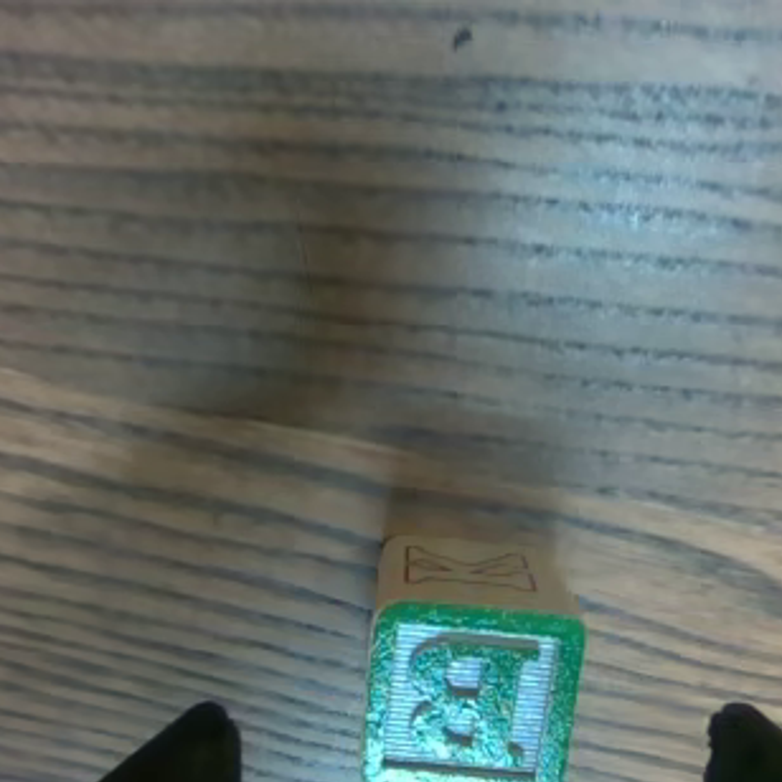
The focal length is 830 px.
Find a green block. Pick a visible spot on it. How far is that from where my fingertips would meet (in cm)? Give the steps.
Where the fingertips would meet: pixel (451, 750), depth ≈ 9.5 cm
Green block: pixel (476, 663), depth ≈ 11.5 cm
Ahead = object depth - fingertip depth = 11.5 - 9.5 = 2.0 cm
Right of the fingertips ≈ 0.3 cm
Down from the fingertips ≈ -0.5 cm
Straight-line distance = sqrt(ahead^2 + right^2 + down^2) = sqrt(2.0^2 + 0.3^2 + (-0.5)^2) = 2.1 cm
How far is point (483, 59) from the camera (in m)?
0.13
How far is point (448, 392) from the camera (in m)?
0.14
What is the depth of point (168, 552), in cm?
14.1
